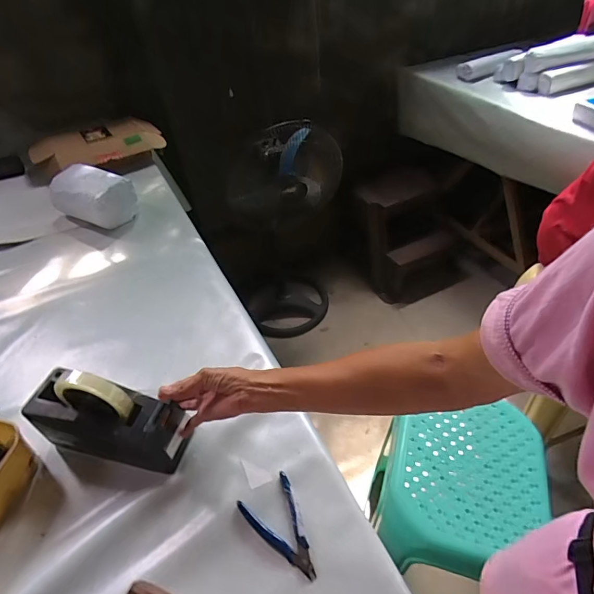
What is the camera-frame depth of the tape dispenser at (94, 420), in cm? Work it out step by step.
Edges: (31, 395), (187, 447)
Physical size parallel to the image plane ≈ 22.6 cm
Size in the image = √((187 − 31)² + (447 − 395)²) = 164 px
Focal length ≈ 400 px
Depth = focal length × physical size ÷ size in the image = 400 × 22.6 ÷ 164 = 55.1 cm
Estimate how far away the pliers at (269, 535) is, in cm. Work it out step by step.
Edges: (281, 471), (312, 581)
Physical size parallel to the image plane ≈ 13.7 cm
Size in the image = √((312 − 281)² + (581 − 471)²) = 114 px
Depth = focal length × physical size ÷ size in the image = 400 × 13.7 ÷ 114 = 48.1 cm
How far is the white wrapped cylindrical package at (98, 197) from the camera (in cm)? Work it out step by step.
Edges: (51, 181), (137, 210)
Physical size parallel to the image plane ≈ 23.2 cm
Size in the image = √((137 − 51)² + (210 − 181)²) = 91 px
Depth = focal length × physical size ÷ size in the image = 400 × 23.2 ÷ 91 = 102.0 cm
